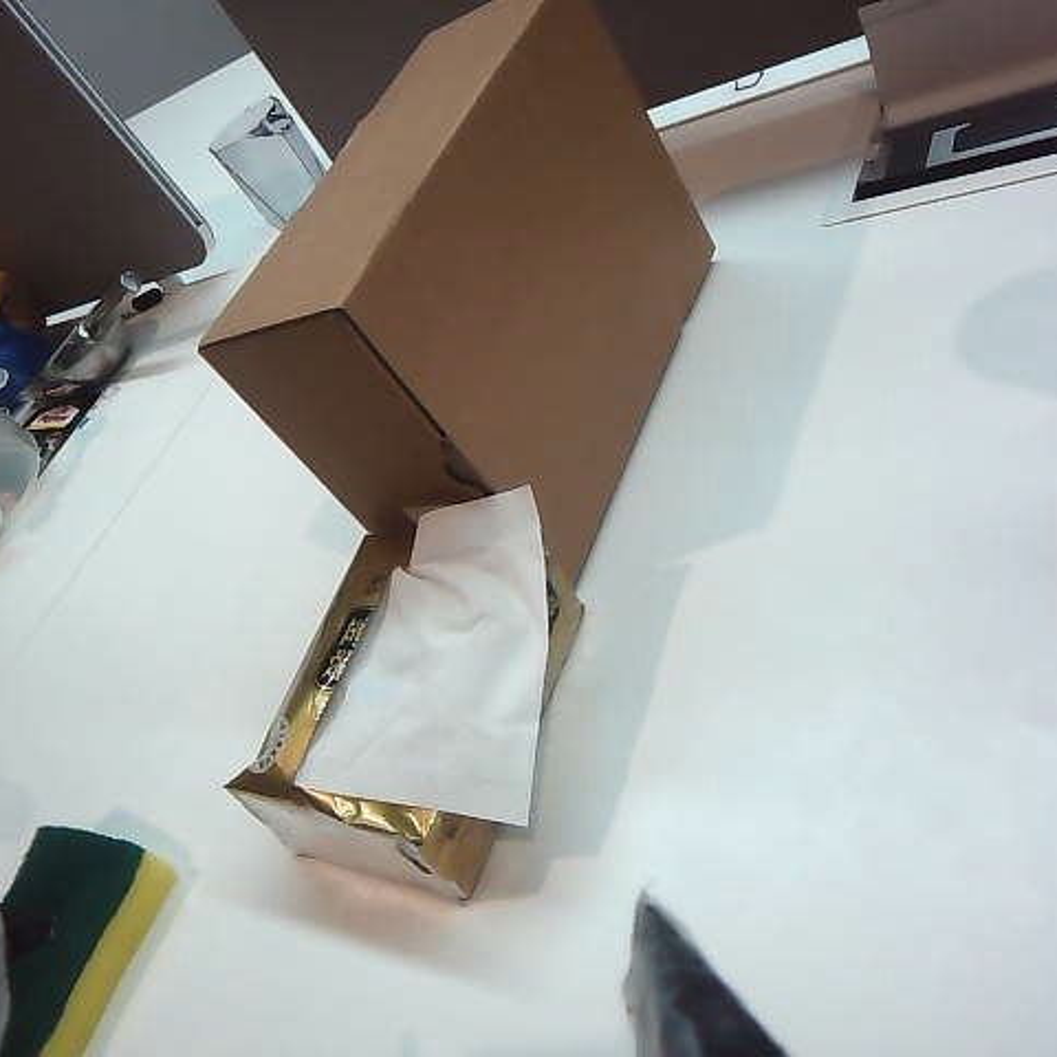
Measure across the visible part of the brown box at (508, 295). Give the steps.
Real size: about 24.6 cm
Edges: (352, 510), (645, 108)
Size in pixels = sqrt((645 - 352)^2 + (510 - 108)^2) = 497 px
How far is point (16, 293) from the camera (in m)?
1.099
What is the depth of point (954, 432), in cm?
39.0
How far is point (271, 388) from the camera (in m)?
0.408
